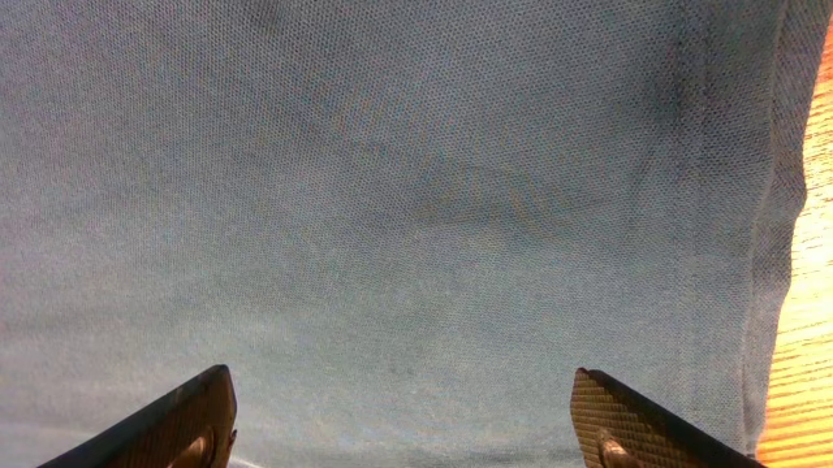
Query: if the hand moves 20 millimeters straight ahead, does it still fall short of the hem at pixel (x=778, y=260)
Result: Yes
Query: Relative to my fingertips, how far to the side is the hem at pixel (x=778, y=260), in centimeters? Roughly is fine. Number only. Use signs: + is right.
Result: 12
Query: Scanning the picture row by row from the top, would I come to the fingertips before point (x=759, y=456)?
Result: Yes
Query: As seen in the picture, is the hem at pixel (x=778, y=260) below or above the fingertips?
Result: Above
